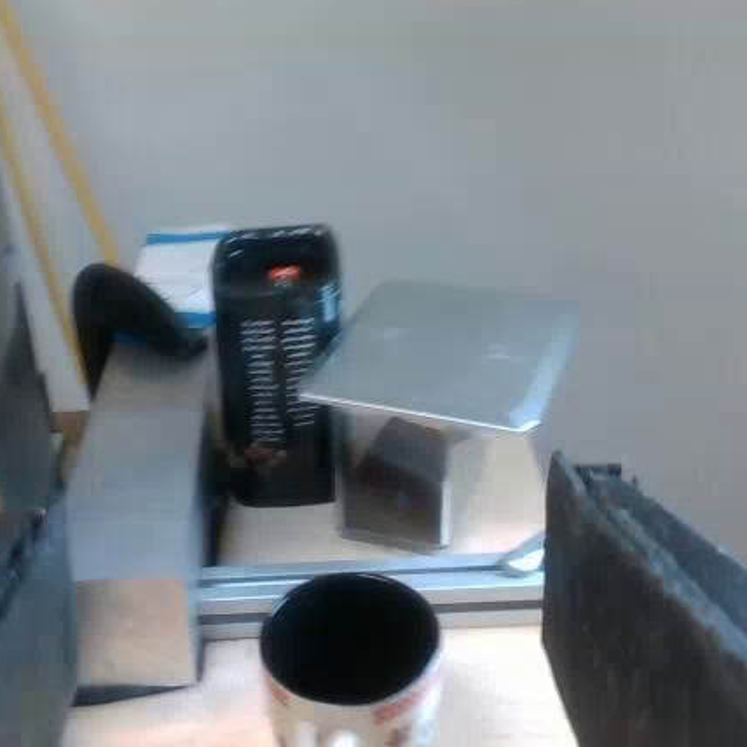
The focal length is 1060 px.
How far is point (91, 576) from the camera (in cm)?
55.0
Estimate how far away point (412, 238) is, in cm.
111.5
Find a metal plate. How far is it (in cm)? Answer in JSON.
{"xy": [447, 355], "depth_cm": 64.8}
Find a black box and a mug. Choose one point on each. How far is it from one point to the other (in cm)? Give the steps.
Black box: pixel (276, 363), depth ≈ 66.7 cm
Mug: pixel (351, 660), depth ≈ 51.5 cm
Gap in the image plane ≈ 14.6 cm
Depth gap = 66.7 - 51.5 = 15.2 cm
Total distance = √(gap in the image plane² + depth gap²) = √(14.6² + 15.2²) = 21.1 cm
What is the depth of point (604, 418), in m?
1.207
